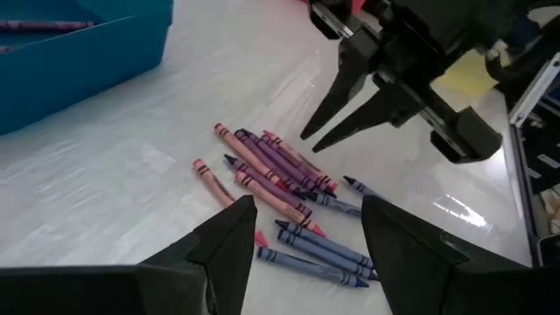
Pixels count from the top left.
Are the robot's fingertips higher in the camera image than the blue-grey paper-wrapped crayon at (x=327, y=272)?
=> yes
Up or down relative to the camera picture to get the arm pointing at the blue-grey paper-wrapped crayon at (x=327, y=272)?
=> down
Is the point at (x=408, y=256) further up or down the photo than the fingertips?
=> down
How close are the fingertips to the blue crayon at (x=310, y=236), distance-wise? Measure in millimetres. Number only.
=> 119
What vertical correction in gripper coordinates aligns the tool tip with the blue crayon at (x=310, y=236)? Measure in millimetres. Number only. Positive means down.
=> 76
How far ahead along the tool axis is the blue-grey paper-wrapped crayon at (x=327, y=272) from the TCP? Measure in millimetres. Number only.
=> 74
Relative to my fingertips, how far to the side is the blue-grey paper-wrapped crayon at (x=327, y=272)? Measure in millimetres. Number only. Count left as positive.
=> -23
